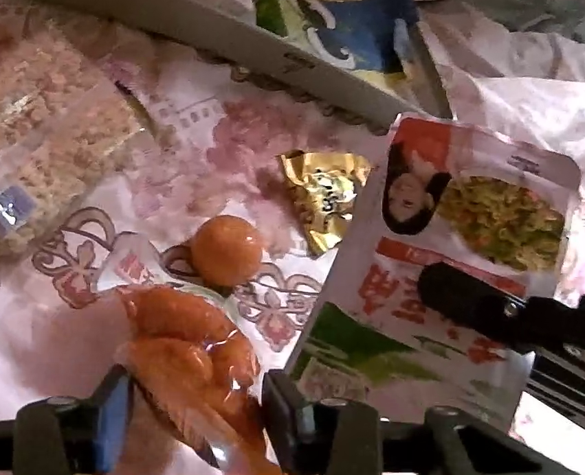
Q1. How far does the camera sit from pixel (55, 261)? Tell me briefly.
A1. The z-distance from the camera to pixel (55, 261) is 7.5 in.

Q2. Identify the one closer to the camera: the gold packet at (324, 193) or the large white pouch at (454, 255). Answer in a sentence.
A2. From the camera's viewpoint, the closer of the gold packet at (324, 193) and the large white pouch at (454, 255) is the large white pouch.

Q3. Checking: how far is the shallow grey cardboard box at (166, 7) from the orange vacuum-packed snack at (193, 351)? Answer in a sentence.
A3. Measured point to point, the shallow grey cardboard box at (166, 7) and the orange vacuum-packed snack at (193, 351) are 7.9 in apart.

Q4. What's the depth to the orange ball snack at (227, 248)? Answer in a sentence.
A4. The distance from the camera to the orange ball snack at (227, 248) is 9.2 in.

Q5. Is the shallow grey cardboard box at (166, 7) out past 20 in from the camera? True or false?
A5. false

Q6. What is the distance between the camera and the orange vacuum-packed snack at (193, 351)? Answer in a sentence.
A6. The orange vacuum-packed snack at (193, 351) appears at a camera distance of 5.8 in.

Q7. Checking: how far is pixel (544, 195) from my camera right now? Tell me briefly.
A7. Pixel (544, 195) sits 7.6 in from the camera.

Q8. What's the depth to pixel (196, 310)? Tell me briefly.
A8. Looking through the camera, pixel (196, 310) is about 6.2 in away.

